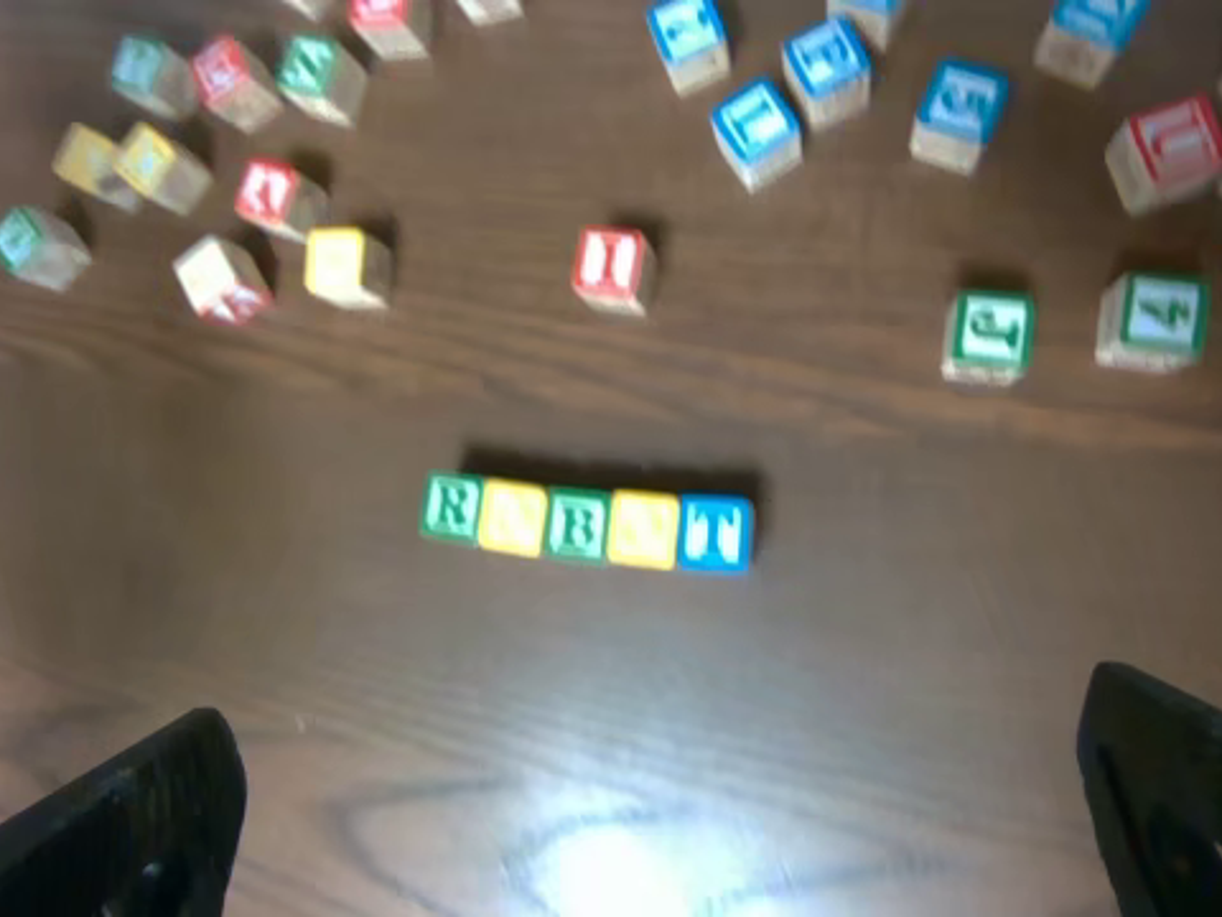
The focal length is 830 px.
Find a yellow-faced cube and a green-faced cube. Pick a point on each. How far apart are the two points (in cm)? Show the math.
Yellow-faced cube: at (645, 531), depth ≈ 36.3 cm
Green-faced cube: at (989, 319), depth ≈ 34.0 cm
Difference across the image ≈ 16.7 cm
Depth difference = 36.3 - 34.0 = 2.3 cm
Distance = √(difference across the image² + depth difference²) = √(16.7² + 2.3²) = 16.9 cm
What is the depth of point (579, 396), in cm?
40.8
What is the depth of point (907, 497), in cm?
36.9
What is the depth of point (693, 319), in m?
0.398
